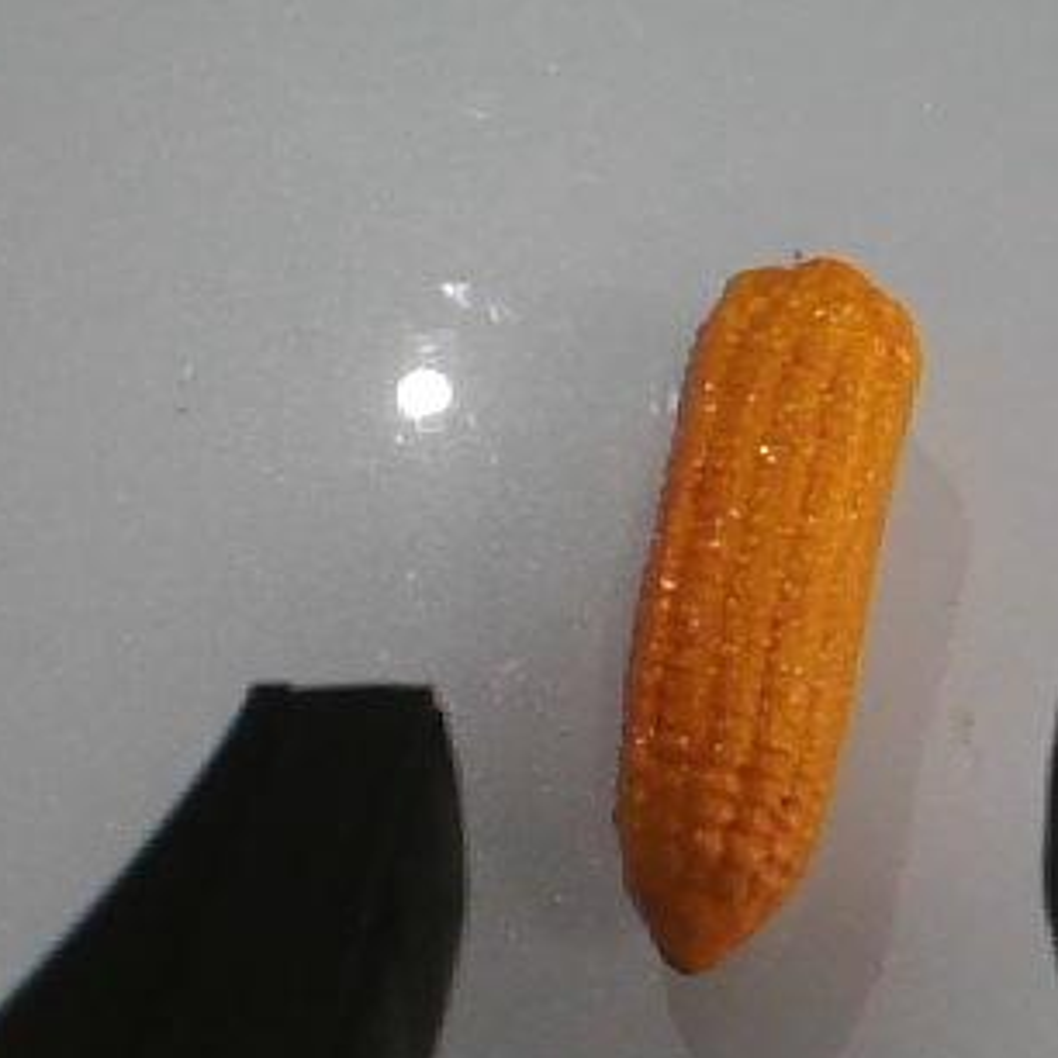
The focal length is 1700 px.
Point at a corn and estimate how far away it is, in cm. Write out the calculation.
Location: (800, 388)
Edge pixels: (682, 969), (825, 261)
Apparent size = sqrt((825 - 682)^2 + (969 - 261)^2) = 722 px
Actual size: about 13.5 cm
Distance = focal length * actual size / apparent size = 1700 * 13.5 / 722 = 31.8 cm
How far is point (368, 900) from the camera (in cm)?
8.8
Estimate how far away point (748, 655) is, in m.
0.30
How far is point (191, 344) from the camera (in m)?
0.38
